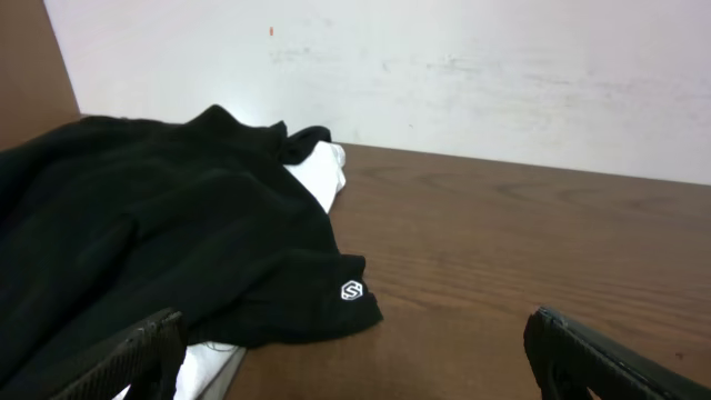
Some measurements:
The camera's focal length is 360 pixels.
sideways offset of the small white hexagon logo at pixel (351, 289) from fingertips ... left: 6 millimetres
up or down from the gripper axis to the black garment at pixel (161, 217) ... down
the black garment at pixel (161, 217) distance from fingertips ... 255 millimetres
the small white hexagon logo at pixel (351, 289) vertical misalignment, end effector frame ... down: 127 millimetres
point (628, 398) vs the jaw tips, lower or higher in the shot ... lower
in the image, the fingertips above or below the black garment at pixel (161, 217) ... below
